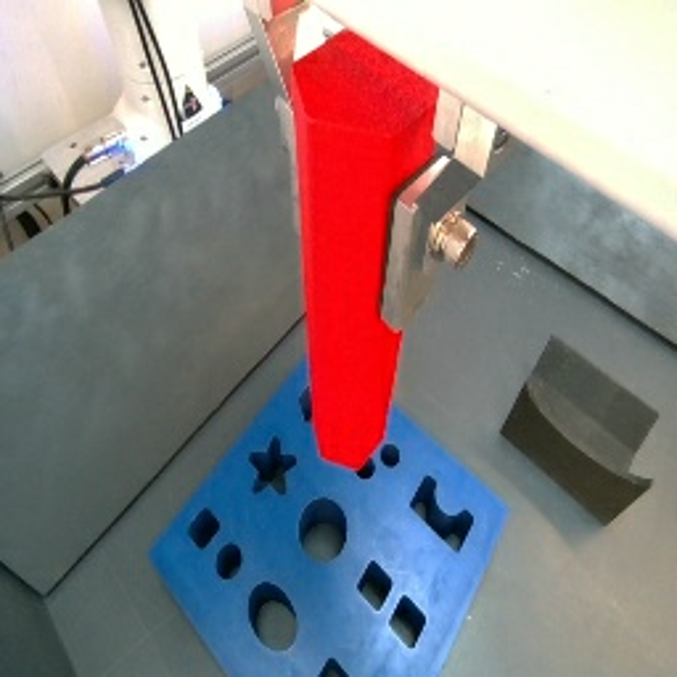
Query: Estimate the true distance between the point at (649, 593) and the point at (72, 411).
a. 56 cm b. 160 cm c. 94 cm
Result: a. 56 cm
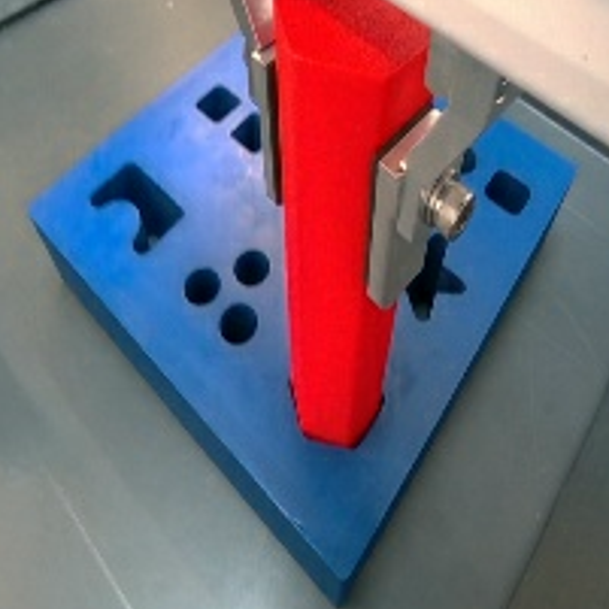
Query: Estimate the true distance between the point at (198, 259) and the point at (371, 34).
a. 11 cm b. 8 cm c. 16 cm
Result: c. 16 cm
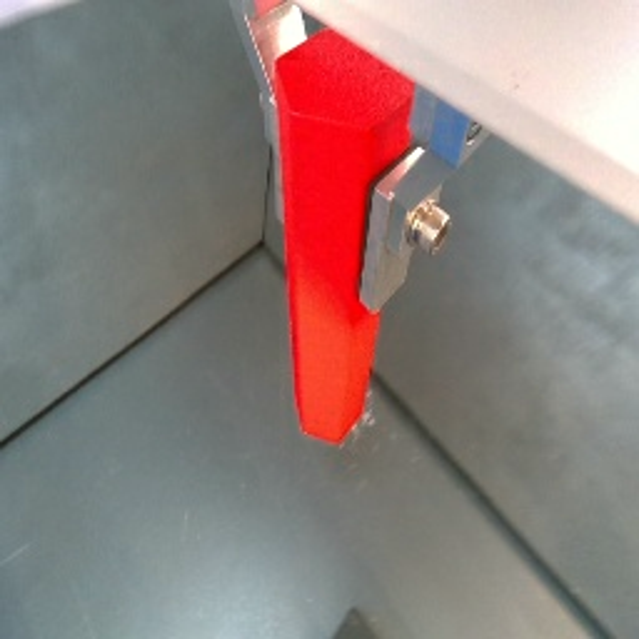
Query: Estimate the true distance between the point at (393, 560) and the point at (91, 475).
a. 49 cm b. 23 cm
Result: b. 23 cm
